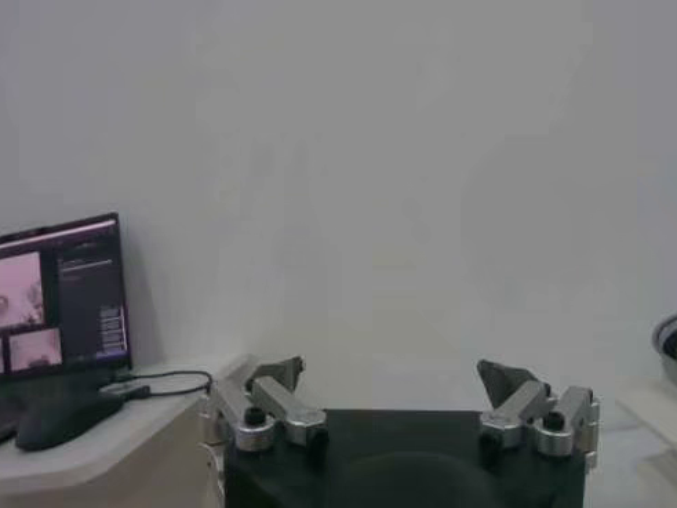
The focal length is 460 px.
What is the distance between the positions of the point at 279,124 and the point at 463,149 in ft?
0.934

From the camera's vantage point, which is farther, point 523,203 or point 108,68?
point 108,68

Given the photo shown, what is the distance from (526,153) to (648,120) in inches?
6.67

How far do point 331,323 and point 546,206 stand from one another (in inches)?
14.29

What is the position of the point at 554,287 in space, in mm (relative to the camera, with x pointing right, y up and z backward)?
(312, -49, -629)

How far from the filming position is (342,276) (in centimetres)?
69.9

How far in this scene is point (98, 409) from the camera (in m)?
0.522

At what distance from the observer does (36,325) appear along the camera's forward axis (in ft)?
2.569

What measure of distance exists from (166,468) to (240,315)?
302mm

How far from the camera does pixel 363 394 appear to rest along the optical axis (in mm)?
701

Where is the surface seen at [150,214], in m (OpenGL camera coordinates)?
(-0.306, 0.064, -0.768)

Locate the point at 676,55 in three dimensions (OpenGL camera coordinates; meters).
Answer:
(0.460, 0.270, -0.579)

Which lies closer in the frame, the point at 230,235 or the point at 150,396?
the point at 150,396

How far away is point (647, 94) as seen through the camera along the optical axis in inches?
23.21

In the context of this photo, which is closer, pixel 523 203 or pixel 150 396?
pixel 150 396

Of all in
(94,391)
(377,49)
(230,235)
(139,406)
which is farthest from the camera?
(230,235)

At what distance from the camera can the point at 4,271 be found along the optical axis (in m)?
0.808

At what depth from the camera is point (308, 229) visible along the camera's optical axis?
2.322 ft

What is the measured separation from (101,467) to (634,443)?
631 mm

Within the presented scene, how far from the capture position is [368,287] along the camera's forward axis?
0.690 m

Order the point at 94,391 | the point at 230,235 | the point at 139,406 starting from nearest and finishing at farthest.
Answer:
the point at 139,406
the point at 94,391
the point at 230,235

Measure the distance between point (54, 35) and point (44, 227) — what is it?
32.1 cm

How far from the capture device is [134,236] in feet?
2.548
